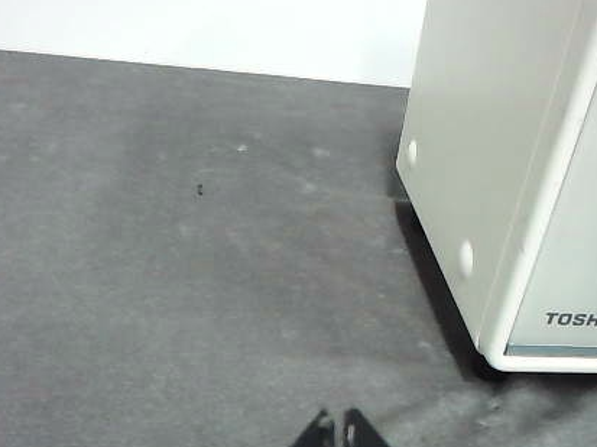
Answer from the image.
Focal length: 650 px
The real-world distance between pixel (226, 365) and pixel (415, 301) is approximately 12 cm.
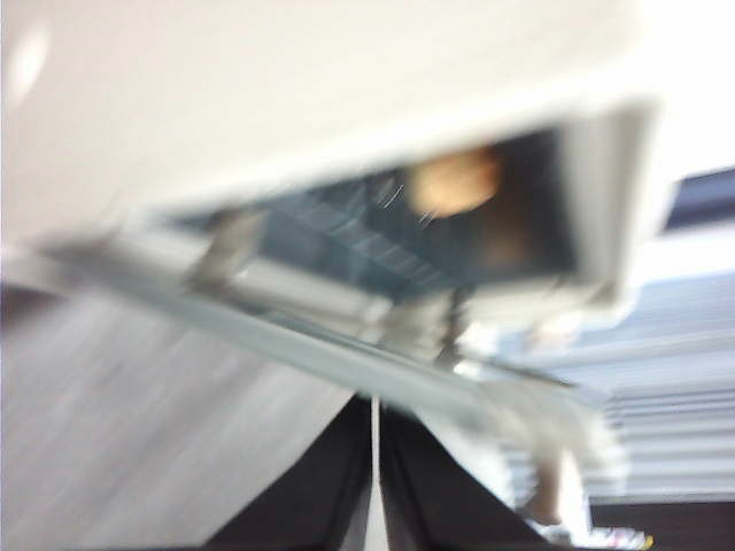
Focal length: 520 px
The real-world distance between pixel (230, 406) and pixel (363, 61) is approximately 22 cm.
